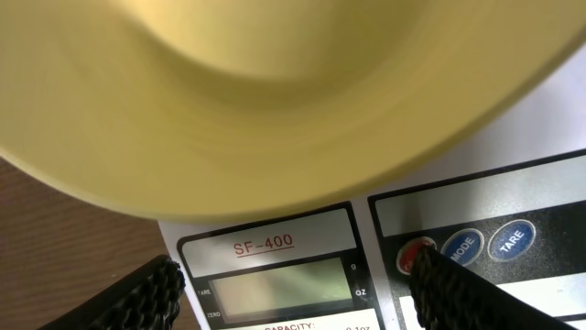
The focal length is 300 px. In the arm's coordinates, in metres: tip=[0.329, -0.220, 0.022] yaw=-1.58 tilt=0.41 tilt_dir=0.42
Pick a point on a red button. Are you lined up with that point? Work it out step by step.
Red button: at (410, 256)
Where the gripper would land: (298, 257)
Offset right in the picture ≈ 0.038 m
Offset up in the picture ≈ 0.003 m
Picture right, in the arm's axes = (cos(yaw), sin(yaw)) = (cos(-1.58), sin(-1.58)) = (-0.009, -1.000)
Picture up, in the arm's axes = (-sin(yaw), cos(yaw)) = (1.000, -0.009)
Move = offset right * picture right + offset up * picture up = 0.038 * (-0.009, -1.000) + 0.003 * (1.000, -0.009) = (0.003, -0.038) m
Target = tip + move = (0.329, -0.220) + (0.003, -0.038) = (0.332, -0.258) m
Distance to move = sqrt(0.003^2 + (-0.038)^2) = 0.038 m
Lined up (within 0.02 m)? 0.038 >= 0.02, so no
